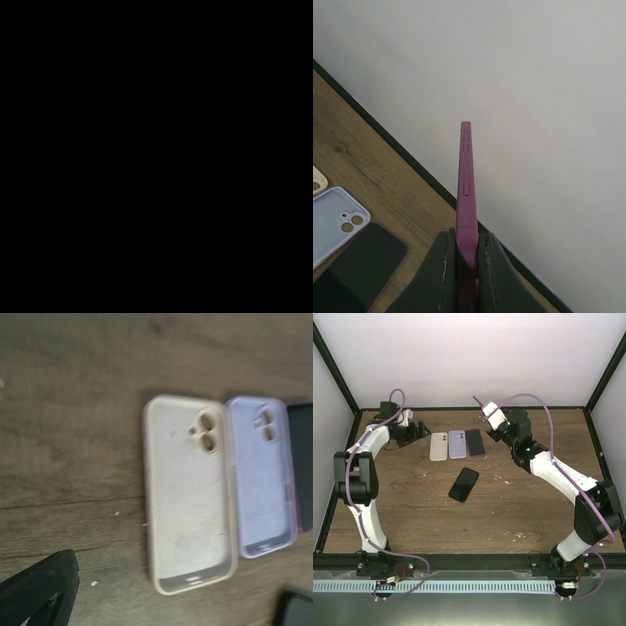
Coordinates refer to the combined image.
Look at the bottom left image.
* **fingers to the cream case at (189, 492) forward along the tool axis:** 11.3cm
